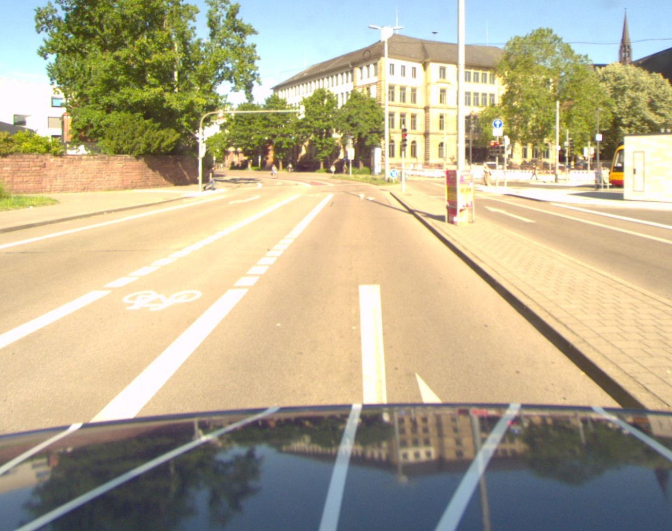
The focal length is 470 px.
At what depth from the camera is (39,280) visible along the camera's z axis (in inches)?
306

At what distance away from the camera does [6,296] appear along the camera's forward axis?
272 inches

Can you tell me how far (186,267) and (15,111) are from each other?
8544 cm

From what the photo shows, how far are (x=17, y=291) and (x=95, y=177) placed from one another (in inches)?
954

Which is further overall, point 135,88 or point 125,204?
point 135,88

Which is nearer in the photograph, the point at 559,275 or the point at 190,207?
the point at 559,275

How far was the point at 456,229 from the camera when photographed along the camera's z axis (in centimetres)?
1069

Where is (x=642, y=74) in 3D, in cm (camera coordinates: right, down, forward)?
(4282, -2603, 5902)

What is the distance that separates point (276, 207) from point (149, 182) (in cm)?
1761

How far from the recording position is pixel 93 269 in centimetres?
847

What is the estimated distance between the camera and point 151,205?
69.2 feet

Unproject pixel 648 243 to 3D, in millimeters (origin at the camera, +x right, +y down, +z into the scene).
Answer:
(6771, -479, 9890)

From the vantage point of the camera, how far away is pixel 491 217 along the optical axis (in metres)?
14.1

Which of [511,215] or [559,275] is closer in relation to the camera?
[559,275]

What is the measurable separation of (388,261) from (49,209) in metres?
15.5

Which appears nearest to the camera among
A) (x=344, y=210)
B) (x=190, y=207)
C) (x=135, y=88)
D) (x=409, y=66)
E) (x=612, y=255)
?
(x=612, y=255)

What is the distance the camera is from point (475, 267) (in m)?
7.00

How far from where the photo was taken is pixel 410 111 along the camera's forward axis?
7514 centimetres

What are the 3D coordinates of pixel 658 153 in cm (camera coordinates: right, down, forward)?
(1315, -444, 1781)

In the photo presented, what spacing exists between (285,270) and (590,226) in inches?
359

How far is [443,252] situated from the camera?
8775mm

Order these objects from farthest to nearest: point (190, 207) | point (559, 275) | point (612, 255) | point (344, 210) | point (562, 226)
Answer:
point (190, 207), point (344, 210), point (562, 226), point (612, 255), point (559, 275)

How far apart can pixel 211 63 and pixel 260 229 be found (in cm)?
2890
